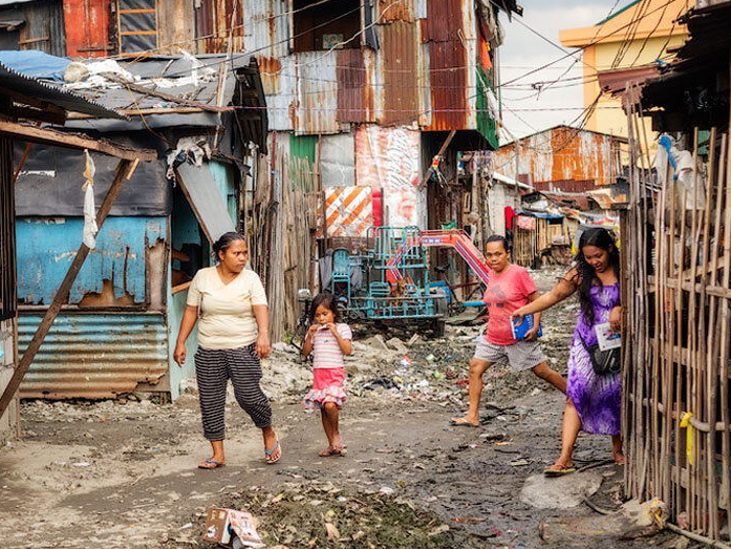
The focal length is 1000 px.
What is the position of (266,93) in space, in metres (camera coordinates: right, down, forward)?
(-1.97, -3.59, 20.06)

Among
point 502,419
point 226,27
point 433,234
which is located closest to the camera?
point 502,419

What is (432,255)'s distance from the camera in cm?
2157

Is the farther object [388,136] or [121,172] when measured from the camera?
[388,136]

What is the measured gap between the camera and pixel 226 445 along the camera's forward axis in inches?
371

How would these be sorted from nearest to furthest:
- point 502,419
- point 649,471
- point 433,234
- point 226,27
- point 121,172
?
point 649,471 → point 121,172 → point 502,419 → point 433,234 → point 226,27

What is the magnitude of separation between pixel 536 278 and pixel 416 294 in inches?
733

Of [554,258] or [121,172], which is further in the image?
[554,258]

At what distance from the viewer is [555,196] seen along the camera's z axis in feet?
129

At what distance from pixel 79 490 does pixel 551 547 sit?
3.62m

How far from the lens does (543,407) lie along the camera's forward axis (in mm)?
11567

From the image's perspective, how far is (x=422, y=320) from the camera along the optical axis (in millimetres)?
17037

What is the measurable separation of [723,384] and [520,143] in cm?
4045

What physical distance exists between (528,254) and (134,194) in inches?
1230

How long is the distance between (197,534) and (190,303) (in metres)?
2.42

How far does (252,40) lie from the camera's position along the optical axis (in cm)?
2017

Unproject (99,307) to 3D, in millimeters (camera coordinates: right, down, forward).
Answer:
(-3037, 369, 11261)

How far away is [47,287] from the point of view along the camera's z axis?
37.1 feet

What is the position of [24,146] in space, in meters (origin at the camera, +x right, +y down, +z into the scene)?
(-3.88, -1.46, 11.28)

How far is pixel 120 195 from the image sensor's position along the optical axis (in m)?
11.2

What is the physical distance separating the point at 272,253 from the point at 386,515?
932 cm

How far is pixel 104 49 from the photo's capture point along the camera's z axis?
2064 cm
